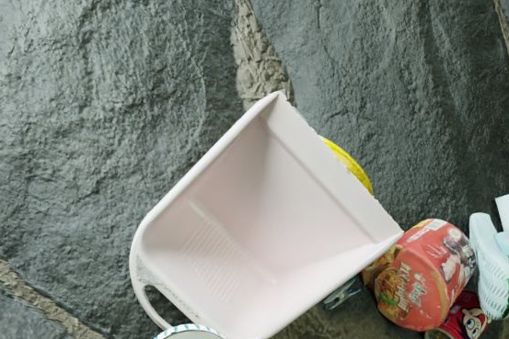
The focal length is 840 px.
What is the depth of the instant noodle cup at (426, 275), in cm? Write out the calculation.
Opposite edges: (383, 315), (466, 235)
Real size ≈ 16.0 cm
Size in the image = √((466 − 383)² + (315 − 235)²) = 115 px
Depth = focal length × real size / size in the image = 840 × 16.0 / 115 = 116.9 cm
